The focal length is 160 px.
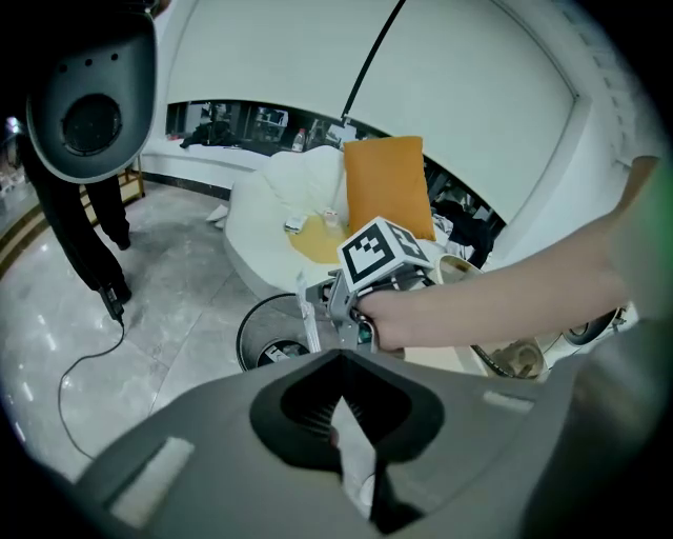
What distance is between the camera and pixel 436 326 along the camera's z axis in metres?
0.136

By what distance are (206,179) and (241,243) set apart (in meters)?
1.033

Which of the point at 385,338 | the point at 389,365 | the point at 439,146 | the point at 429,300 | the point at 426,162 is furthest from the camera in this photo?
the point at 426,162

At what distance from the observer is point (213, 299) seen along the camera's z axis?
20.51 inches

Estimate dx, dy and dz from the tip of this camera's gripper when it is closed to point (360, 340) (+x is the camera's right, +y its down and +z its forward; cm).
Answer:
(1.6, 2.5, 6.5)

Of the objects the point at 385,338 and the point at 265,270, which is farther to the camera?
the point at 265,270

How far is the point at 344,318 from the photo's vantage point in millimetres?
175

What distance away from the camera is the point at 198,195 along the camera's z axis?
0.968 m

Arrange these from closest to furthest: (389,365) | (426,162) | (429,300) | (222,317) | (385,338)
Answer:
(389,365)
(429,300)
(385,338)
(222,317)
(426,162)

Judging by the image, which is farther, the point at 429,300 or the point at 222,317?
the point at 222,317

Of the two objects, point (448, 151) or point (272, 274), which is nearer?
point (272, 274)

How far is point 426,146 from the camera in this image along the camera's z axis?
0.852 meters

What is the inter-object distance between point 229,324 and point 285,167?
0.725 m

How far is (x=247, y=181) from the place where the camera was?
0.567 m

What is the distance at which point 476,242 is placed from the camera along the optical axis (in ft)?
3.316

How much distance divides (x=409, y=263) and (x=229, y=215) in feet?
2.109

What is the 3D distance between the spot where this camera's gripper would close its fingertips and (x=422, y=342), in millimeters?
87

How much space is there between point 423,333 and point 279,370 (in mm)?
135

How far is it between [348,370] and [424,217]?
690mm

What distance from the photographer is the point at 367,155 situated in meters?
0.632

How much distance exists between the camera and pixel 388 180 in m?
0.613

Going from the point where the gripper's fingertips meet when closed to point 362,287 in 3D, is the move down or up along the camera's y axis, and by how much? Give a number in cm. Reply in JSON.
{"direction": "up", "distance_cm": 3.8}

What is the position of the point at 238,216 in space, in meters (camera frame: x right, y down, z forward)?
(-0.377, -0.209, 0.518)

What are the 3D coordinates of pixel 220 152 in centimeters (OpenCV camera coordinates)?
(-84.6, -85.6, 81.2)

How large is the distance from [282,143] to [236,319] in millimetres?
1407

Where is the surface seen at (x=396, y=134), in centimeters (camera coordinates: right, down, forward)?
(38.4, -92.6, 83.4)

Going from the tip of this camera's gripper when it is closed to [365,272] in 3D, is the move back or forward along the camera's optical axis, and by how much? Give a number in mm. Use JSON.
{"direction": "forward", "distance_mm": 49}
